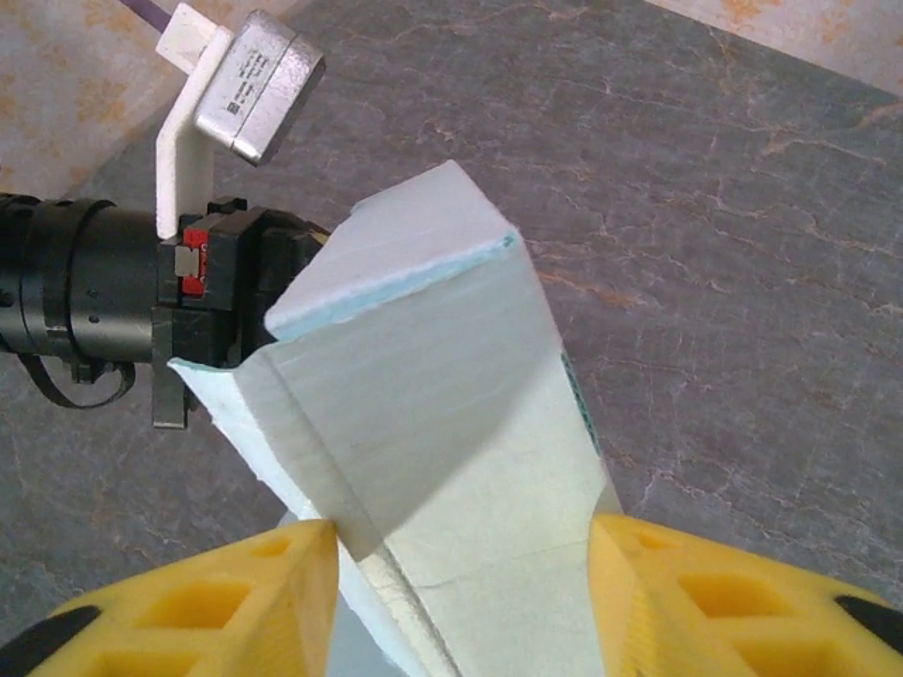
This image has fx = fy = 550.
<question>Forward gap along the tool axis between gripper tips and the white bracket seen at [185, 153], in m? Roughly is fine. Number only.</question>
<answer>0.12</answer>
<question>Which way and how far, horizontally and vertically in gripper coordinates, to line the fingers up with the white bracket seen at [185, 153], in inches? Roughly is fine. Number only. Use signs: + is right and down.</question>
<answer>[-3, -2]</answer>
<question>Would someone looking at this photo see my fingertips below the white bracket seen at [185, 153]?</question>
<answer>yes</answer>
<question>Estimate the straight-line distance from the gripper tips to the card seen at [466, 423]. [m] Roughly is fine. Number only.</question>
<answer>0.02</answer>
